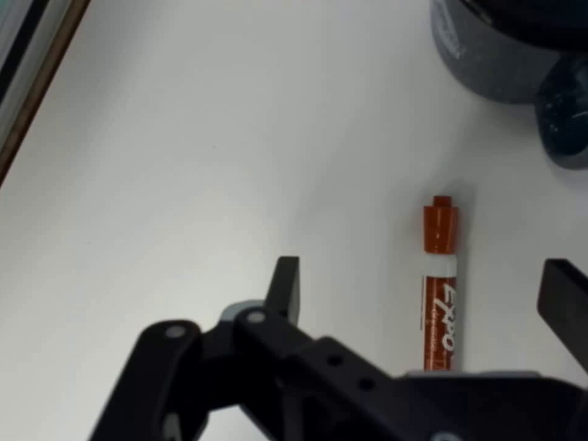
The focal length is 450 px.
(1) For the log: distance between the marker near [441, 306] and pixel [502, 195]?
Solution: around 6.5 cm
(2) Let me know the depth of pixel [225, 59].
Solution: around 25.8 cm
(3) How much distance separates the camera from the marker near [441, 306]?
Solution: around 22.5 cm
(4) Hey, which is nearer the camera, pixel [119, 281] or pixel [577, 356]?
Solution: pixel [577, 356]
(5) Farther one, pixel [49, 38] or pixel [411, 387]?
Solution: pixel [49, 38]
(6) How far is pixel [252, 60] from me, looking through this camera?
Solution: around 25.4 cm
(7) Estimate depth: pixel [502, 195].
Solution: around 22.2 cm
